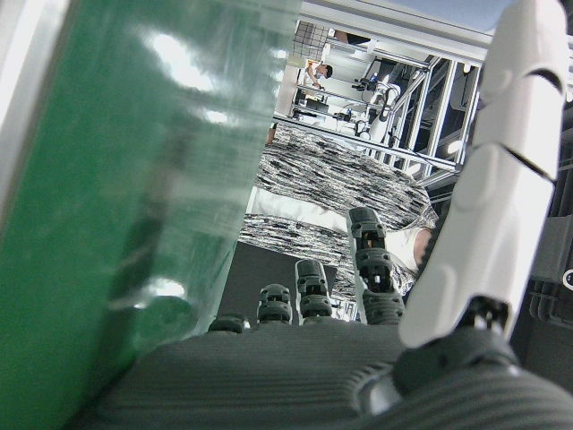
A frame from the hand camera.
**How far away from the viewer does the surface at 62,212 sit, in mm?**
About 66mm.

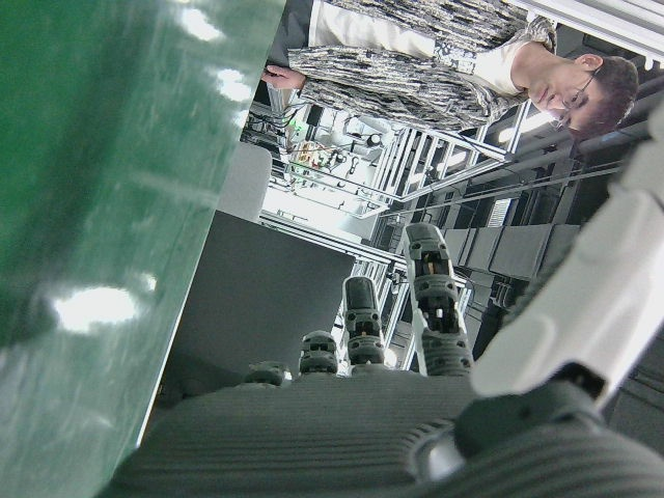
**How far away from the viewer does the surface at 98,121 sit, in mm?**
About 107mm.

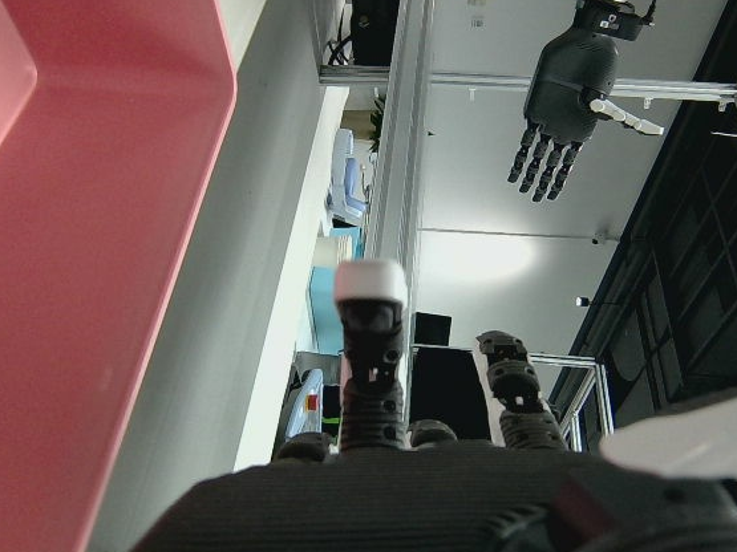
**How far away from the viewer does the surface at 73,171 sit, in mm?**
About 287mm.

